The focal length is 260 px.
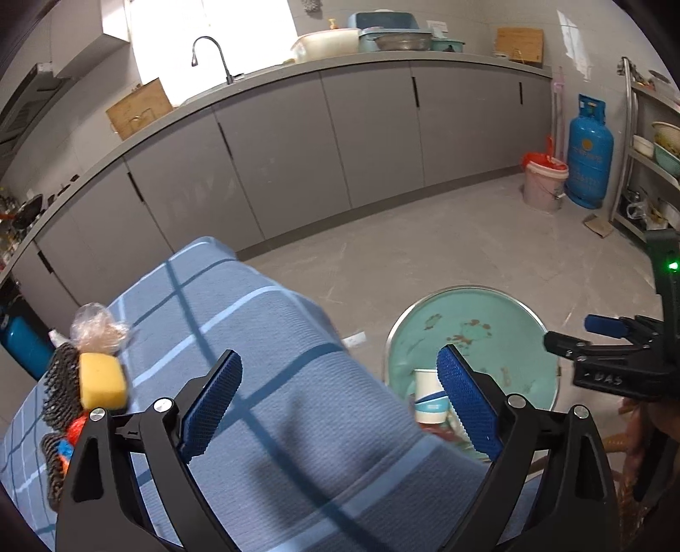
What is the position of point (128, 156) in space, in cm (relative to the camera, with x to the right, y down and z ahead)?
(-84.4, -49.6, 72.2)

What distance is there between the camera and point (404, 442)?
13.2 centimetres

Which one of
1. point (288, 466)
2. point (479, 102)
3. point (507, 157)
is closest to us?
point (288, 466)

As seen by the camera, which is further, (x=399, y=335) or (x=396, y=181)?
(x=396, y=181)

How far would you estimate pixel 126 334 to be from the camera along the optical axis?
23.8 centimetres

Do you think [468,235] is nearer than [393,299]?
No

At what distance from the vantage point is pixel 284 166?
3.274ft

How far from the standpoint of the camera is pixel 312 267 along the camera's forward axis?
3.602 feet

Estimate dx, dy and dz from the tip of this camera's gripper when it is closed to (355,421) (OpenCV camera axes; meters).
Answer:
(0.012, 0.055, 0.018)

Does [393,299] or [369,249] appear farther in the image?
[369,249]

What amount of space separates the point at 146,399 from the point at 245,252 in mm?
1068

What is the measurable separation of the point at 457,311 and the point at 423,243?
2.511 ft

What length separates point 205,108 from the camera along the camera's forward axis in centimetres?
74.2

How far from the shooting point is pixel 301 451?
0.462 feet

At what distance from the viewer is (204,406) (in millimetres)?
72

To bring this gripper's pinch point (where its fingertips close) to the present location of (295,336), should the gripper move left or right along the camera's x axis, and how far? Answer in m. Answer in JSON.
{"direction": "left", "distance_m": 0.034}

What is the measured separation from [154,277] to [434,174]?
51.26 inches

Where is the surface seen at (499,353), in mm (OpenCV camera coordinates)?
(255, 117, 344)

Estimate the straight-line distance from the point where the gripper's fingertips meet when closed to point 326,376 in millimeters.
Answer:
59

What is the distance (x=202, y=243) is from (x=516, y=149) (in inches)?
70.12

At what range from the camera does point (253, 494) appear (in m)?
0.121

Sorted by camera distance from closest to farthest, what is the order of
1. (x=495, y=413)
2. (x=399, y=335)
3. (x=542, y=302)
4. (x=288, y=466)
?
(x=495, y=413) < (x=288, y=466) < (x=399, y=335) < (x=542, y=302)

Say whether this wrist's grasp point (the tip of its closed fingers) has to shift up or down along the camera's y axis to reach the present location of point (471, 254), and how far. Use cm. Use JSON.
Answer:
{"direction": "up", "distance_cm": 13.1}

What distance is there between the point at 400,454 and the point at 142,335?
30.8 centimetres

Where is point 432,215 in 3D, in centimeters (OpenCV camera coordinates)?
(46.4, -30.8, 119.2)

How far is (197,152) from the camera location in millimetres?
838
